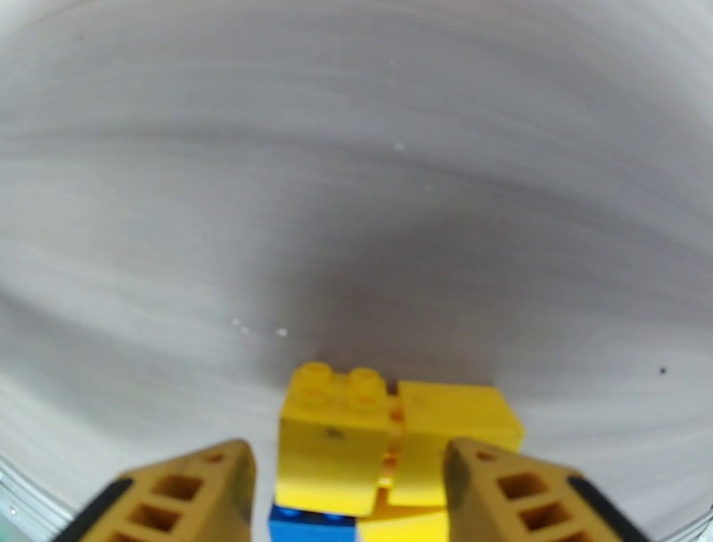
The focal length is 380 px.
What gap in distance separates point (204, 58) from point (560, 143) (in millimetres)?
128

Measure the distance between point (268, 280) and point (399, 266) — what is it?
4.3 cm

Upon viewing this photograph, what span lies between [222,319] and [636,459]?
8.77 inches

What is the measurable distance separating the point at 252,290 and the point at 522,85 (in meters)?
0.12

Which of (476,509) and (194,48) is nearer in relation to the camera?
(476,509)

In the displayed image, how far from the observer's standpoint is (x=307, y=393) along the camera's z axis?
10.5 cm

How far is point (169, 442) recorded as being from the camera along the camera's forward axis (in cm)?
13.6

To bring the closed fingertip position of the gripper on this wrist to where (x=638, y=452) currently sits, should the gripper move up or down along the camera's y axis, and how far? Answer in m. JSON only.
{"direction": "down", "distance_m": 0.050}

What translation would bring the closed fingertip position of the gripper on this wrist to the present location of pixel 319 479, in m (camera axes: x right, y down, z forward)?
(-0.013, 0.012, 0.008)

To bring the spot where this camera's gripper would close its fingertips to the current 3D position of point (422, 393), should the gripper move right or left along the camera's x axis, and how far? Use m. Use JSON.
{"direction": "right", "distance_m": 0.020}

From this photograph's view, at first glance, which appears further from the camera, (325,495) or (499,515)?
(325,495)

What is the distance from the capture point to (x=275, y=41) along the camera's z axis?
10.5cm

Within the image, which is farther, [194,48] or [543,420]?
[543,420]

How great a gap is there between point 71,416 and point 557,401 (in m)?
0.23

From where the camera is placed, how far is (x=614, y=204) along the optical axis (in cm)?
11.2

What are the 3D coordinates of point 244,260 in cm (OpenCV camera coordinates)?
(-3.6, -0.4, 12.0)

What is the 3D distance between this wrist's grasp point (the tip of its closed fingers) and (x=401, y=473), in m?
0.02

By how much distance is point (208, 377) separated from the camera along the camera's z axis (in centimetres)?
12.9

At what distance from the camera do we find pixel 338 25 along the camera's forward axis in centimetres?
10.4

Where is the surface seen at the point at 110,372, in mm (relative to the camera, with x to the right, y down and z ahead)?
(-106, 43, 130)

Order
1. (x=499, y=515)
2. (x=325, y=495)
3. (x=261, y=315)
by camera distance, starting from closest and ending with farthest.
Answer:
(x=499, y=515)
(x=325, y=495)
(x=261, y=315)

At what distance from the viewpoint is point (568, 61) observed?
0.337 ft

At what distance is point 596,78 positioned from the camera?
0.10m

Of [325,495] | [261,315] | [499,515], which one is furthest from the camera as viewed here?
[261,315]

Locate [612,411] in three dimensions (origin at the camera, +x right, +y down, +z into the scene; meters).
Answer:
(0.119, 0.064, 0.130)

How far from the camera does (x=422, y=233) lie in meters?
0.12

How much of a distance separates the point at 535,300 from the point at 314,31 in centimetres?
12.0
